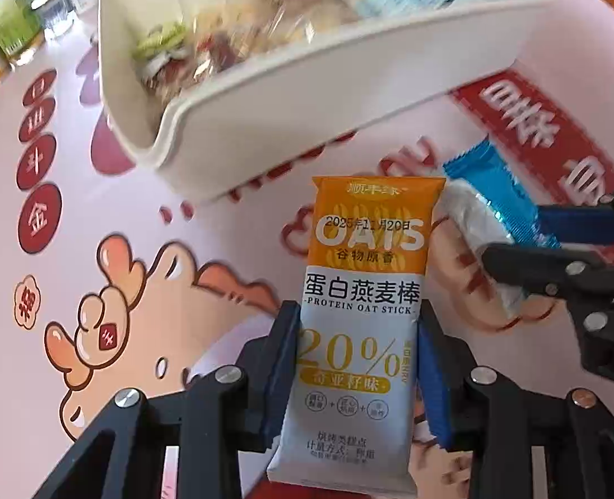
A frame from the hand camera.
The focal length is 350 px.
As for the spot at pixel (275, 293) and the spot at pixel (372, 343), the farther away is the spot at pixel (275, 293).
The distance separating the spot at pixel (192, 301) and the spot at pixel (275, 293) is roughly 0.047 m.
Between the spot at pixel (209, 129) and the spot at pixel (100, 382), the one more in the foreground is the spot at pixel (209, 129).
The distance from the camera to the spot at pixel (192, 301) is 0.181 m.
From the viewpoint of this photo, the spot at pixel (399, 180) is 0.116 m away.
